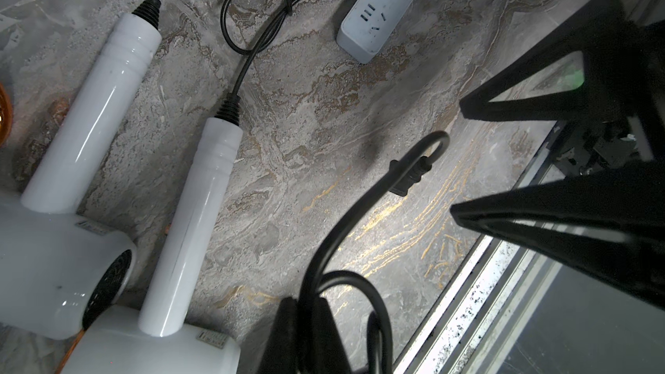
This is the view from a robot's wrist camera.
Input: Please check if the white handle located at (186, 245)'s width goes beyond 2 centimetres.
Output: Yes.
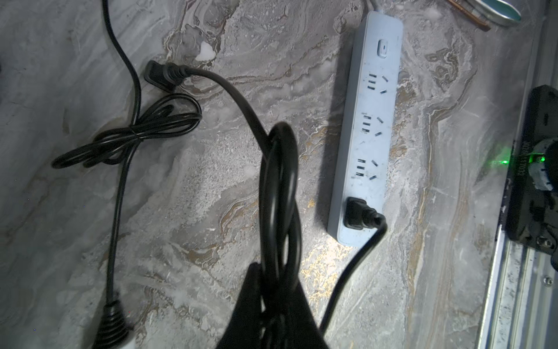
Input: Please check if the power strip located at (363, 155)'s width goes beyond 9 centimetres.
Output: No.
